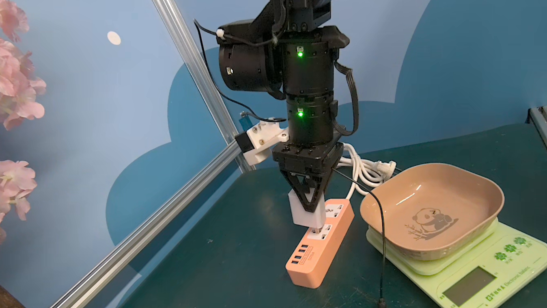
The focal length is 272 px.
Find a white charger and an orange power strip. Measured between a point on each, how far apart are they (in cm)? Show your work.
White charger: at (305, 217), depth ≈ 39.9 cm
Orange power strip: at (302, 270), depth ≈ 36.7 cm
Gap in the image plane ≈ 6.4 cm
Depth gap = 39.9 - 36.7 = 3.2 cm
Straight-line distance = sqrt(gap in the image plane^2 + depth gap^2) = sqrt(6.4^2 + 3.2^2) = 7.2 cm
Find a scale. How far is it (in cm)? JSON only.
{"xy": [505, 266], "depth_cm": 28.7}
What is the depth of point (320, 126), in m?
0.307
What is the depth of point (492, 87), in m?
0.516
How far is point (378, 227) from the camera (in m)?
0.329
